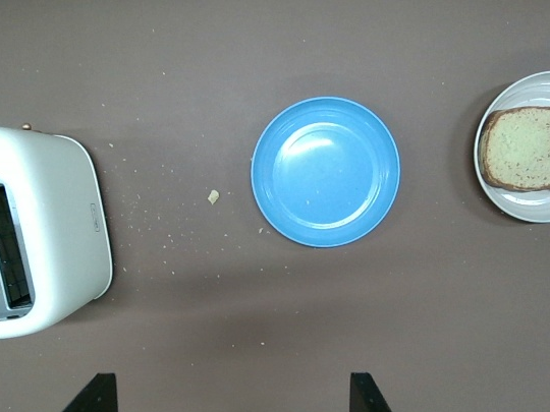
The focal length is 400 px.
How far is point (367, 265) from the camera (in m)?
0.567
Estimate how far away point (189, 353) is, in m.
0.584
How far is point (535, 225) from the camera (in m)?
0.560
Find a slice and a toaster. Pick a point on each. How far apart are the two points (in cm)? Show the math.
Slice: pixel (532, 145), depth ≈ 52.3 cm
Toaster: pixel (26, 184), depth ≈ 39.5 cm
Difference across the image ≈ 60.2 cm
Depth difference = 52.3 - 39.5 = 12.8 cm
Total distance = √(difference across the image² + depth difference²) = √(60.2² + 12.8²) = 61.5 cm
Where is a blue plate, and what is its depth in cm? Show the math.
Position in the image: (325, 161)
Edge pixels: (325, 97), (325, 246)
Apparent size = 246 - 97 = 149 px
True size ≈ 20.0 cm
Depth = focal length · true size / apparent size = 400 · 20.0 / 149 = 53.7 cm
